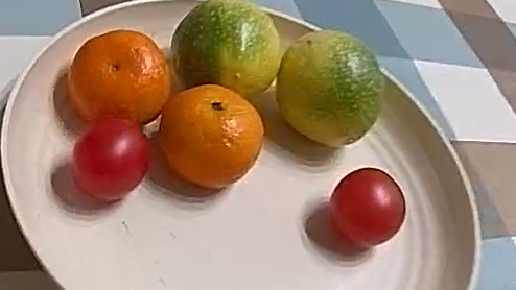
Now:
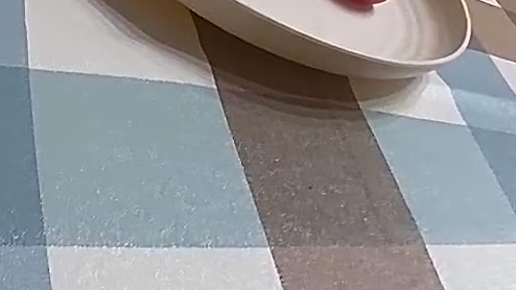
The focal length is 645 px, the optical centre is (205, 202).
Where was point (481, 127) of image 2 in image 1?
out of view
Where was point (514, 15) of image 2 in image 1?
out of view
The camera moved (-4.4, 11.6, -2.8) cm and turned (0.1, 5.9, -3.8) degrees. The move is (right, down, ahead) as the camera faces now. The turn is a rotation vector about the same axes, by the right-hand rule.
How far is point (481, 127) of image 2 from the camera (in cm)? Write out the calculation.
Same point in image 1: out of view, so can't triangulate
Depth ≈ 29.1 cm
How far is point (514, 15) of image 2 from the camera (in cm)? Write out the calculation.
Same point in image 1: out of view, so can't triangulate
Depth ≈ 41.7 cm
